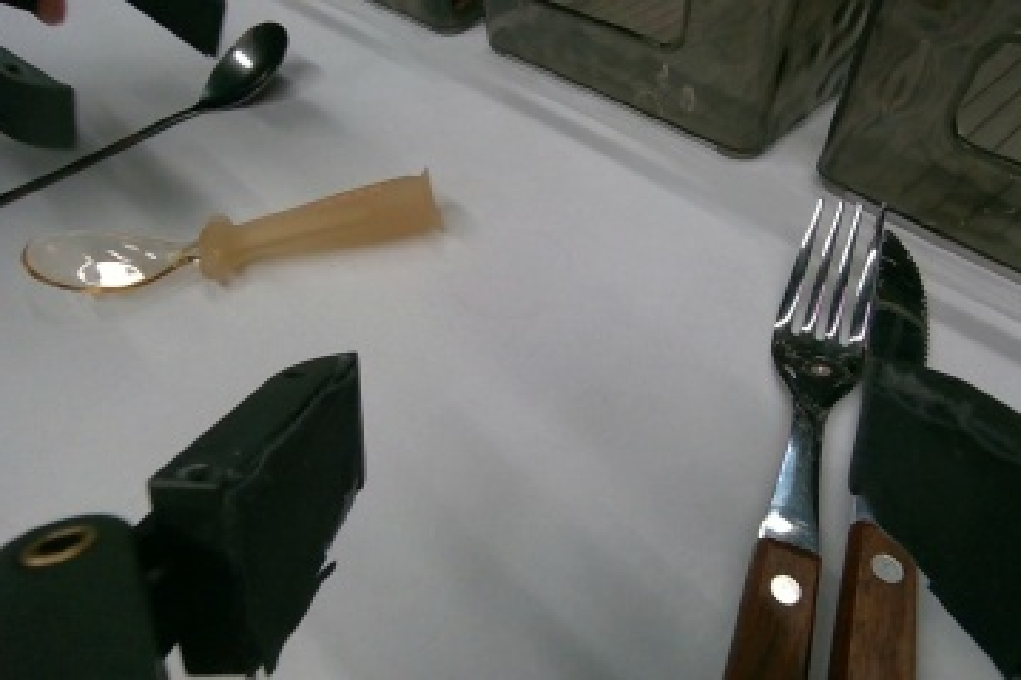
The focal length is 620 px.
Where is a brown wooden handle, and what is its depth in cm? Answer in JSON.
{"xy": [774, 630], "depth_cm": 11.8}
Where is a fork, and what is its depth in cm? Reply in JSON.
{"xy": [814, 345], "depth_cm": 16.8}
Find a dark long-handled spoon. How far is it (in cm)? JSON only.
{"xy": [251, 61], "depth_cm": 27.4}
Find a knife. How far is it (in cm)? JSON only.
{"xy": [880, 587], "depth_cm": 12.2}
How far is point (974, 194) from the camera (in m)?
0.18
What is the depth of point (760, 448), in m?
0.15
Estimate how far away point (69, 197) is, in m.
0.24
